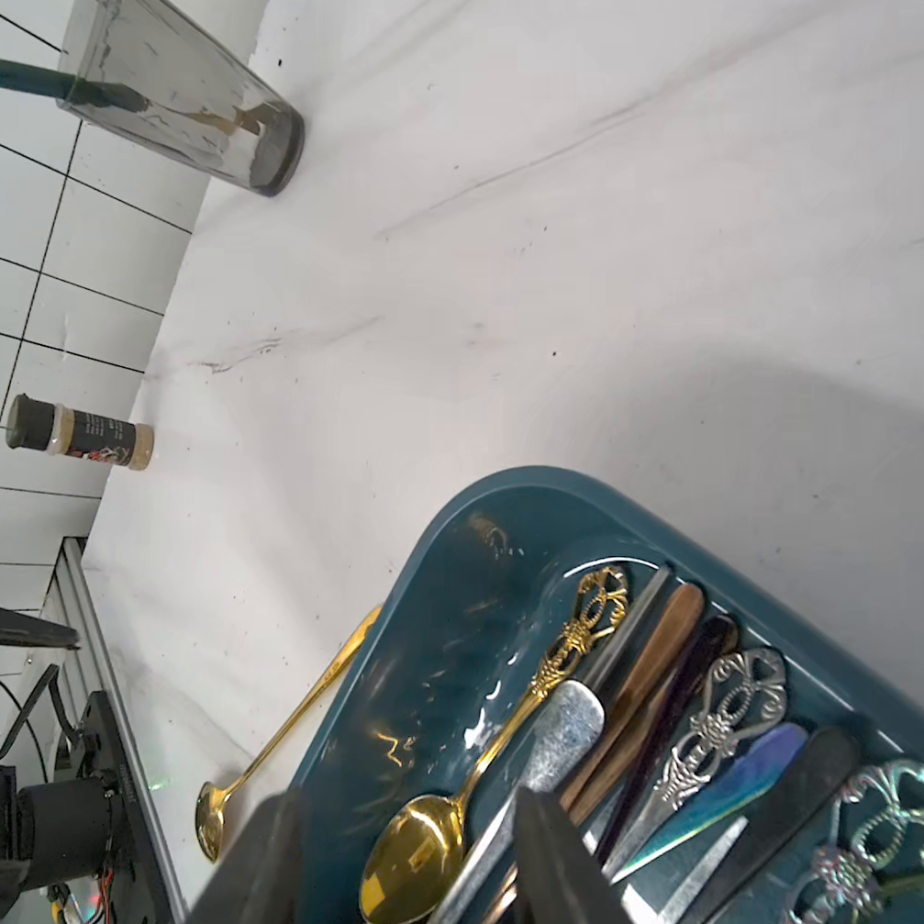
Please report the left/right offset of the smoky grey cup from the gripper. Left 5.5 in
Point the gripper at the smoky grey cup: going by the camera picture, up or down? Up
Given the gripper's current pointing direction, how far ahead of the fingertips is the smoky grey cup? 14.4 in
